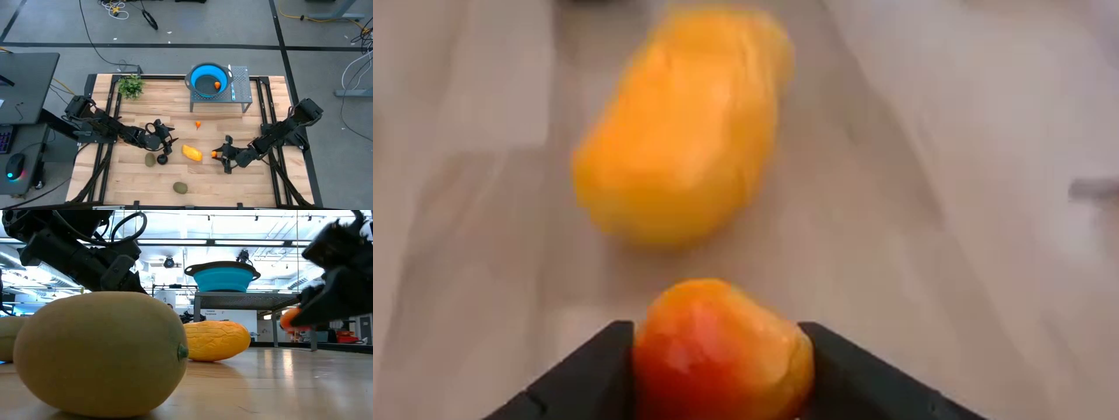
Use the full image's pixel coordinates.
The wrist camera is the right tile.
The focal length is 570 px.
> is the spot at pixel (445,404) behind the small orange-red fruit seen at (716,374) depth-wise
Yes
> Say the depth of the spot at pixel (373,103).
The depth is 23.2 cm.
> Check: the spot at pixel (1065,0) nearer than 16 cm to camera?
No
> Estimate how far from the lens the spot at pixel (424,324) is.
It's 16.1 cm away.
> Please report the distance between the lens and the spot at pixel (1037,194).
I'd estimate 22.0 cm.
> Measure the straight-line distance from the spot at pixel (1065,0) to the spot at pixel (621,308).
They're about 28.4 cm apart.
